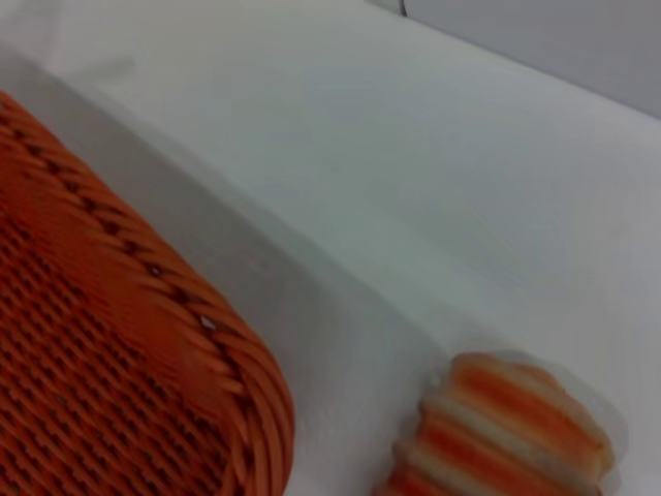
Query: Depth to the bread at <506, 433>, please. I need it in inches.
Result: 8.7 in
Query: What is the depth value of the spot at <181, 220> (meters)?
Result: 0.313 m
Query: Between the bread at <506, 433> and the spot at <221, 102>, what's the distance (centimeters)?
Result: 22.9 cm
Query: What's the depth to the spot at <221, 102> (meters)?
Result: 0.346 m
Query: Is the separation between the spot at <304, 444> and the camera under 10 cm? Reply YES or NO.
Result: NO
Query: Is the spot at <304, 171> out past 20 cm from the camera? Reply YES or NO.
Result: YES
